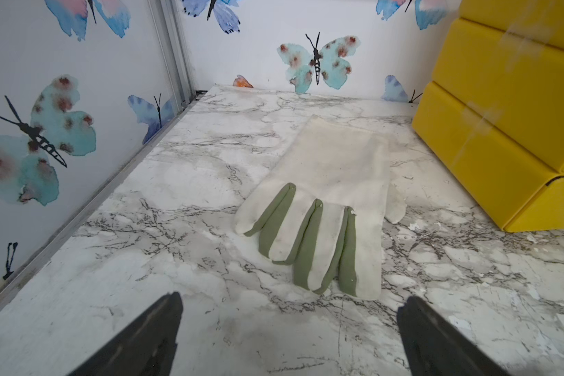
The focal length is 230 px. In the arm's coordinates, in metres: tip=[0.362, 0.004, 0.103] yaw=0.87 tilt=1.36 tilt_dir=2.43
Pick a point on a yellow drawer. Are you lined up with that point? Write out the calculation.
Yellow drawer: pixel (538, 89)
Where the gripper would land, going straight down: (283, 372)
Offset right in the picture ≈ 0.217 m
Offset up in the picture ≈ 0.157 m
Picture right, in the arm's axes = (cos(yaw), sin(yaw)) = (cos(0.87), sin(0.87)) = (0.645, 0.764)
Picture up, in the arm's axes = (-sin(yaw), cos(yaw)) = (-0.764, 0.645)
Move = offset right × picture right + offset up × picture up = 0.217 × (0.645, 0.764) + 0.157 × (-0.764, 0.645) = (0.020, 0.267) m
New position = tip + move = (0.362, 0.004) + (0.020, 0.267) = (0.382, 0.271) m
Length of the move = √(0.020² + 0.267²) = 0.268 m
Lined up (within 0.02 m)? 0.268 ≥ 0.02, so no
